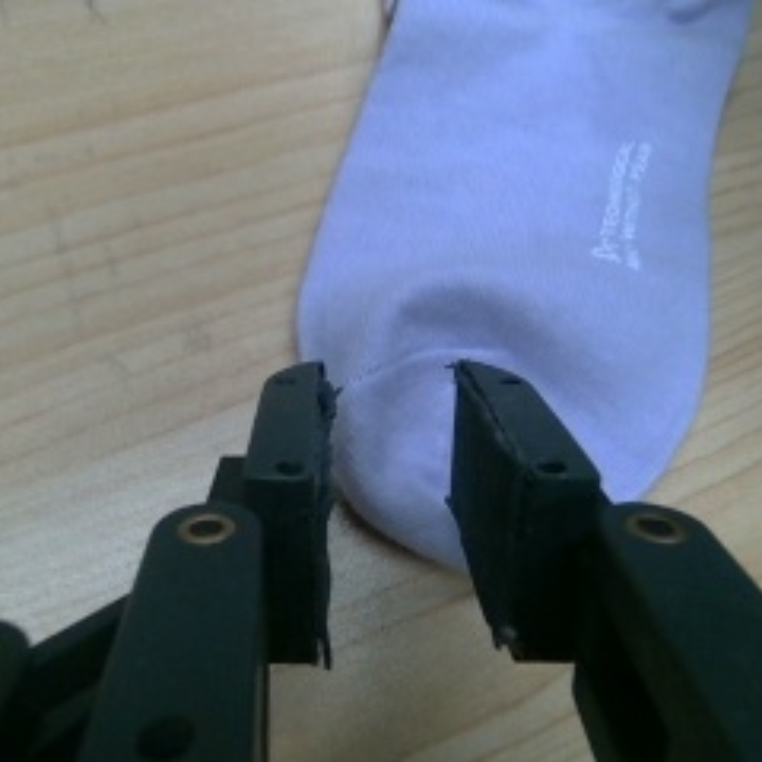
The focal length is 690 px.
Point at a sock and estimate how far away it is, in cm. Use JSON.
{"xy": [509, 255], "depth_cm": 14.0}
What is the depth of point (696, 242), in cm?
15.0
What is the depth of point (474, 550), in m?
0.09
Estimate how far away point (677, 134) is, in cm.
16.1
